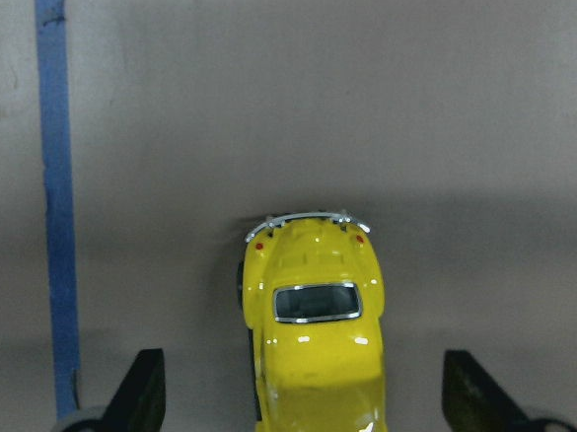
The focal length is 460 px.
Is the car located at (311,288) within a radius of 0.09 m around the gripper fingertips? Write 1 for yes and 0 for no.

1

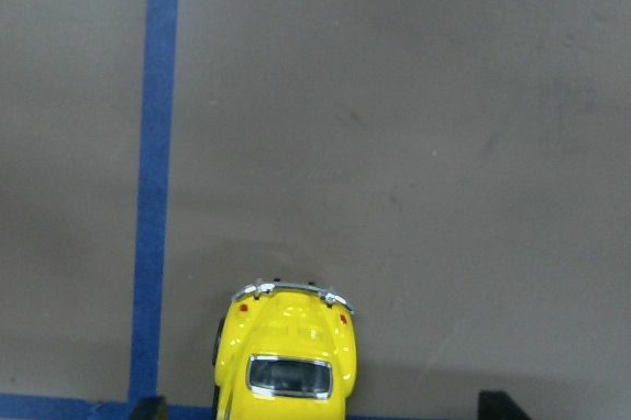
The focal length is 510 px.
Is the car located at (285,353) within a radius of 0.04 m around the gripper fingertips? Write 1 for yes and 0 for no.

1

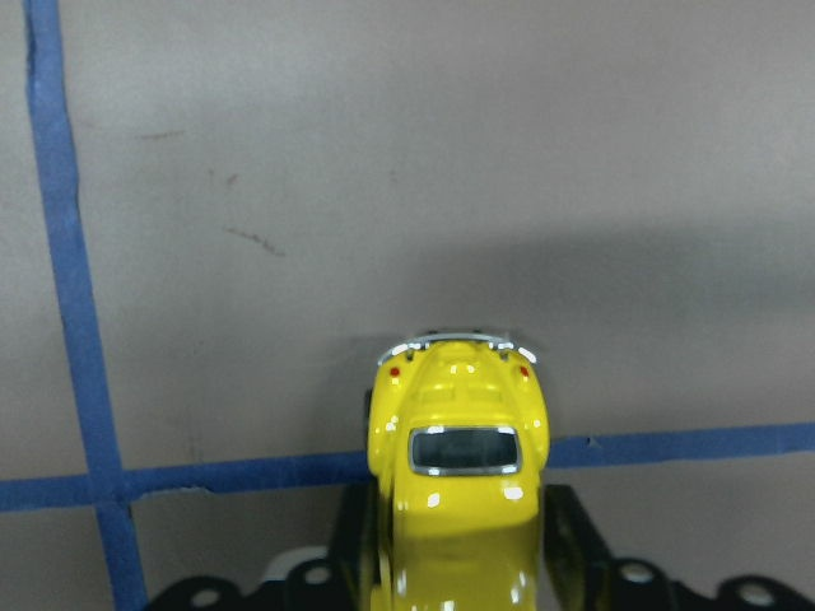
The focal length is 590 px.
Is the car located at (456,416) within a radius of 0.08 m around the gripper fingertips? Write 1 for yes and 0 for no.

1

